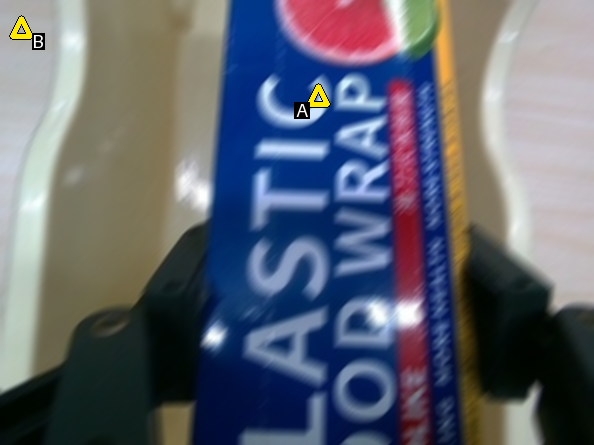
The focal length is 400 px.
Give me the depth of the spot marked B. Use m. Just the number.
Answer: 0.269
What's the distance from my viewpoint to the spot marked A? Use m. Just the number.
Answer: 0.092
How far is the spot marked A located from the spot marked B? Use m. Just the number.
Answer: 0.282
